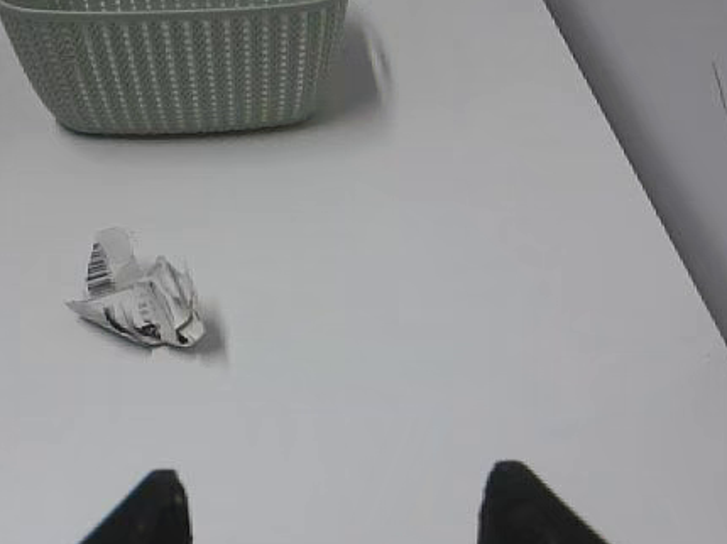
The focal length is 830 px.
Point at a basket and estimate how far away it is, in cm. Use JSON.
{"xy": [120, 59], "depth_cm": 47.6}
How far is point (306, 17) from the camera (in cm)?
47.2
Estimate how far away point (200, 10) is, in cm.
45.6
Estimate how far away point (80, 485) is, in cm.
37.6
